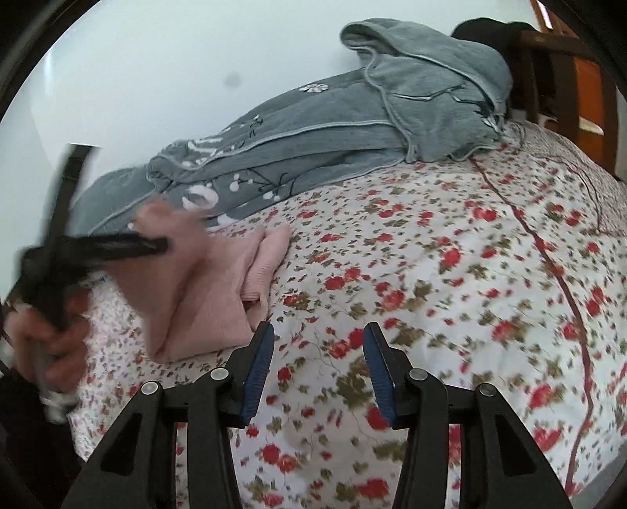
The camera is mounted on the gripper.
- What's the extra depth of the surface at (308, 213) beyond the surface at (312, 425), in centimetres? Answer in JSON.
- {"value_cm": 27.1}
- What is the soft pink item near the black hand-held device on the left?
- It is a piece of pink fabric, possibly a folded garment.
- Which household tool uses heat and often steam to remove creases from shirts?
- An iron
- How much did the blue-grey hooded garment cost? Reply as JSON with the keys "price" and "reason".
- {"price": null, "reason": "The photo doesn't show what the garment cost."}
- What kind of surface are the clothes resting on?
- A bed with a floral cover
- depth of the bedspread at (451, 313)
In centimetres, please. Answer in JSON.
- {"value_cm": 18.5}
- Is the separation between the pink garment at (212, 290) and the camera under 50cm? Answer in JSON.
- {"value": true}
